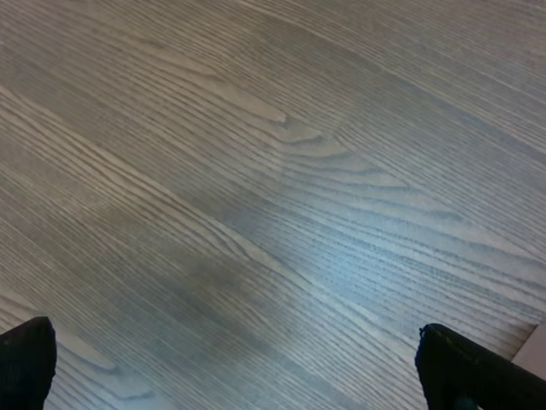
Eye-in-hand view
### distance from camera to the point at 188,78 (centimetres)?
It's about 36.6 cm away.

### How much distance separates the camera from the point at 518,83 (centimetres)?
The depth is 37.5 cm.

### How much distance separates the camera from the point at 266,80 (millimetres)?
Estimated at 368 mm.

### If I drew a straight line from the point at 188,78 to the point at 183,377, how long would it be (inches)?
11.3 in or so.

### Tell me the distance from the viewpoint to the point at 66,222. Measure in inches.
It's 13.4 in away.

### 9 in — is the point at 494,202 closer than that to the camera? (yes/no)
No

